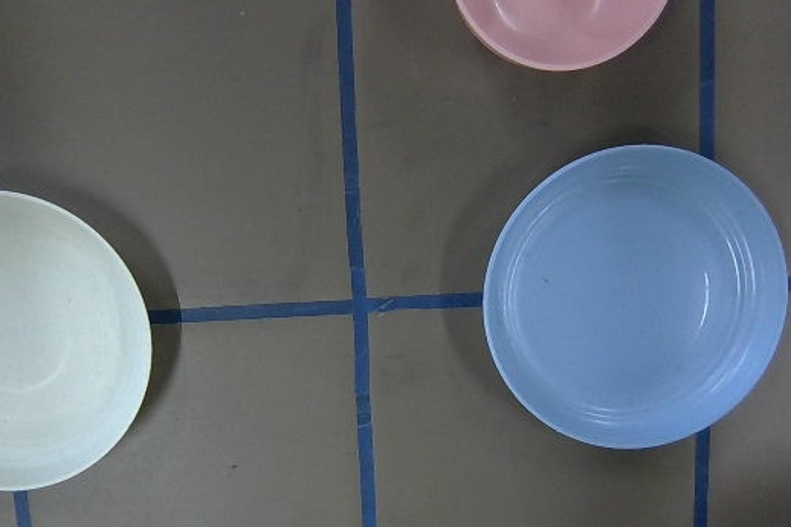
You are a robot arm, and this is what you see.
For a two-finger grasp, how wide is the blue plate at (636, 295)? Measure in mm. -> 202
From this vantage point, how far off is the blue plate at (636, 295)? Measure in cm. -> 48.6
